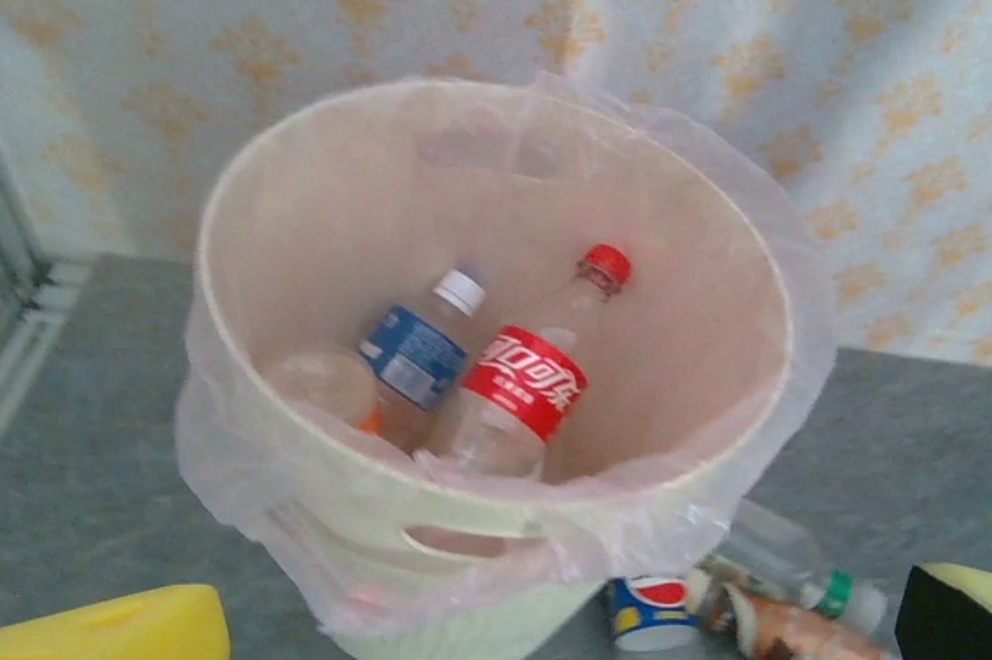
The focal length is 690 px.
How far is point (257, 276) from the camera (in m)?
0.32
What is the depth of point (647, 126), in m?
0.38
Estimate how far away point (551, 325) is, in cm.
40.5
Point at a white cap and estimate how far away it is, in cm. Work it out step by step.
Location: (456, 288)
Opposite edges: (442, 278), (479, 304)
Apparent span = √((479 − 442)² + (304 − 278)²) = 45 px
True span ≈ 3.0 cm
Depth = focal length × true span ÷ apparent span = 690 × 3.0 ÷ 45 = 46.0 cm
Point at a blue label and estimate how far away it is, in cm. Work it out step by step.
Location: (413, 358)
Opposite edges: (391, 386), (432, 328)
Apparent span = √((432 − 391)² + (386 − 328)²) = 71 px
True span ≈ 4.5 cm
Depth = focal length × true span ÷ apparent span = 690 × 4.5 ÷ 71 = 43.7 cm
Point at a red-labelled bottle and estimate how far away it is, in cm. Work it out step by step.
Location: (498, 423)
Opposite edges: (497, 337), (585, 384)
Apparent span = √((585 − 497)² + (384 − 337)²) = 100 px
True span ≈ 5.7 cm
Depth = focal length × true span ÷ apparent span = 690 × 5.7 ÷ 100 = 39.3 cm
